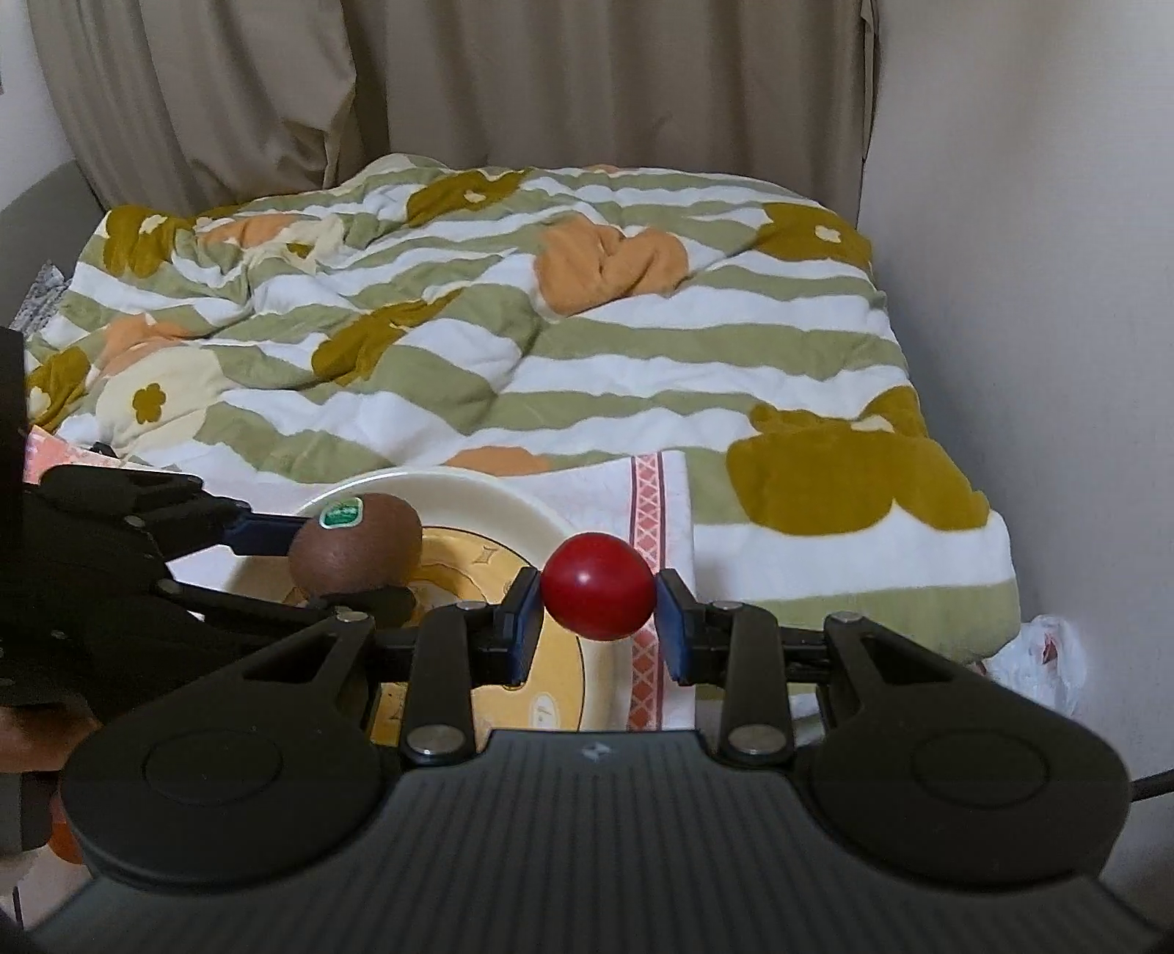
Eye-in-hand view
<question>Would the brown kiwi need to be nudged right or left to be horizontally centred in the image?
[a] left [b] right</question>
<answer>[b]</answer>
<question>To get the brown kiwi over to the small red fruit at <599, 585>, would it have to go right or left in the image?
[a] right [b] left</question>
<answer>[a]</answer>
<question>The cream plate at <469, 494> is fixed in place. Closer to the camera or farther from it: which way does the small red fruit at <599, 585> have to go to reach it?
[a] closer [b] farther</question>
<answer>[b]</answer>
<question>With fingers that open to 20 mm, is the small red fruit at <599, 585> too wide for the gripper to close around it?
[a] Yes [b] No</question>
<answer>[a]</answer>
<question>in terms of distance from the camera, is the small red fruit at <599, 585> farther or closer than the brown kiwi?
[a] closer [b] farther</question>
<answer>[a]</answer>
